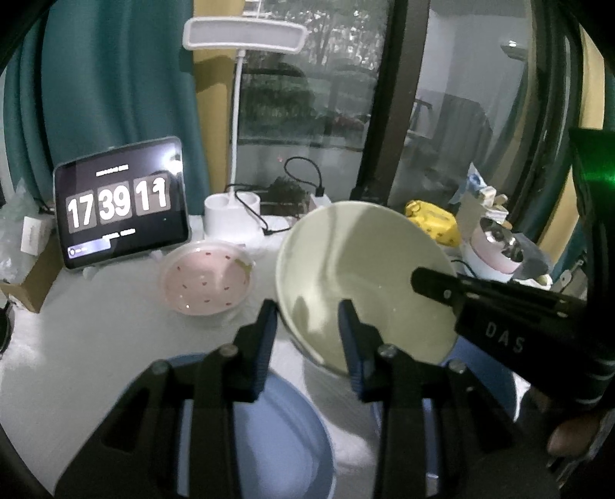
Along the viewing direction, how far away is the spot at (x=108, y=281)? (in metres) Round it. 0.26 m.
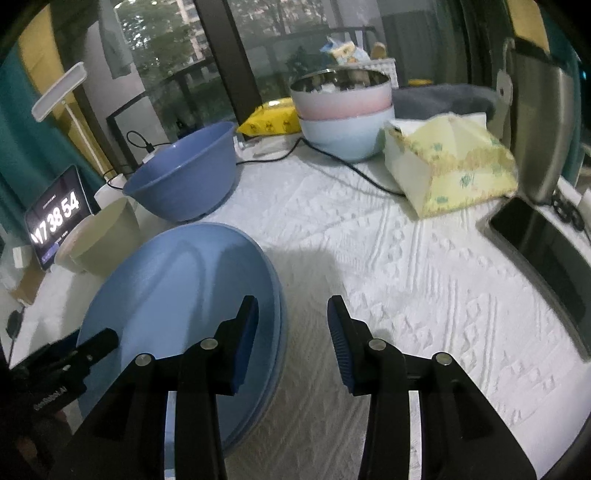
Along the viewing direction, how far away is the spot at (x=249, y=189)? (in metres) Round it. 0.29 m.
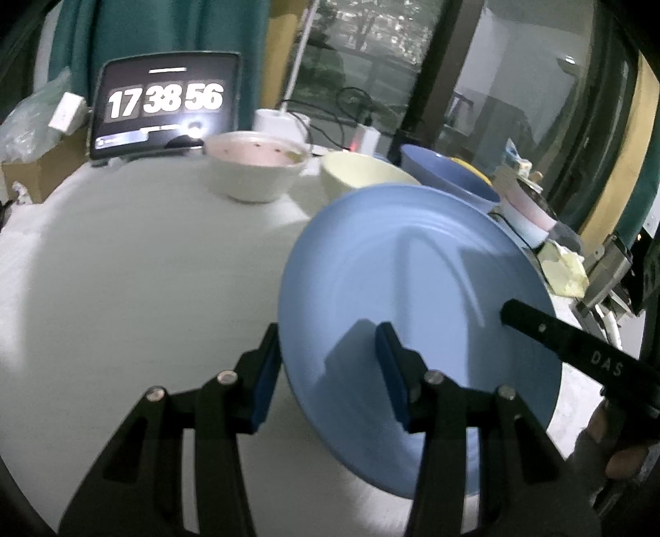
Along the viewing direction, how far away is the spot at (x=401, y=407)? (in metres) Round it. 0.07 m.
